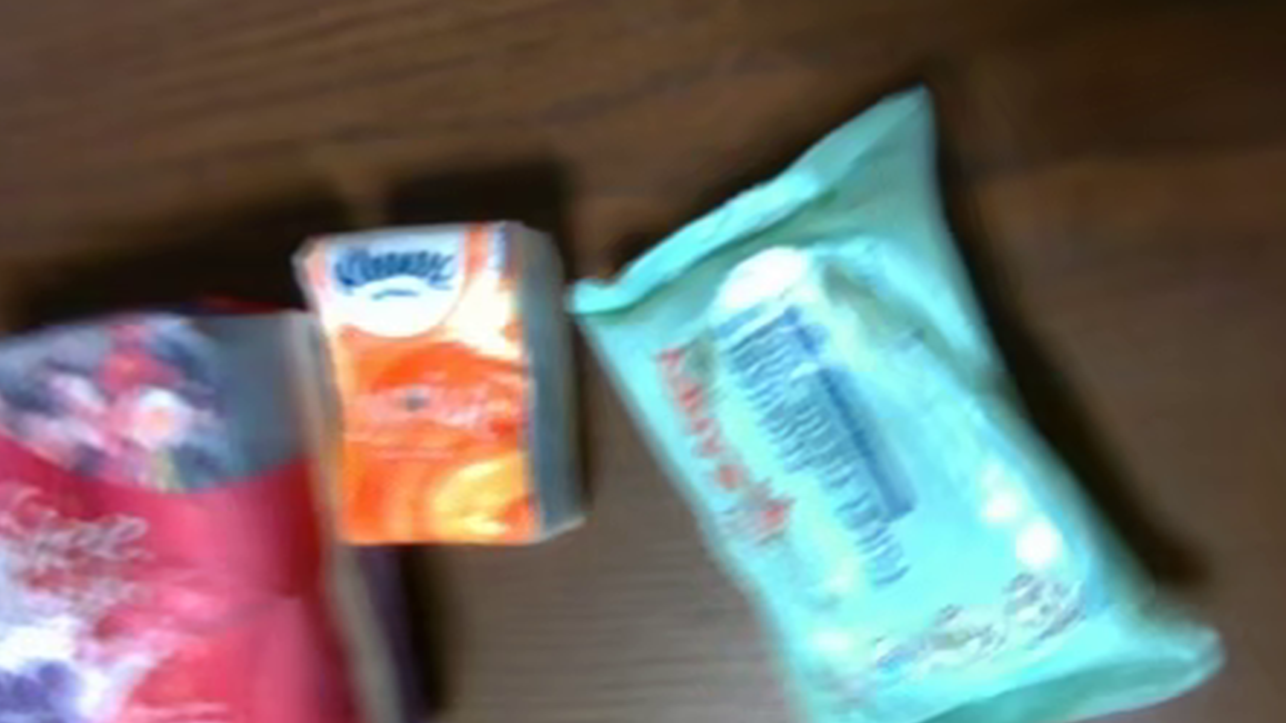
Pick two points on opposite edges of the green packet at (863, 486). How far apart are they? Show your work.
Physical span ≈ 6.2 cm
Edge pixels: (720, 562), (1015, 406)
Span in pixels = √((1015 − 720)² + (562 − 406)²) = 334 px
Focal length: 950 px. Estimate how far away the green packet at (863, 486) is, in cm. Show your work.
Depth = focal length × physical span ÷ span in pixels = 950 × 6.2 ÷ 334 = 17.6 cm
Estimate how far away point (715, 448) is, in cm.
18.2
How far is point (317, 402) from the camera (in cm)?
21.7
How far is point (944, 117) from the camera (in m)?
0.191
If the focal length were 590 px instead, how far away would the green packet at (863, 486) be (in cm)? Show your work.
Depth = focal length × physical span ÷ span in pixels = 590 × 6.2 ÷ 334 = 11.0 cm
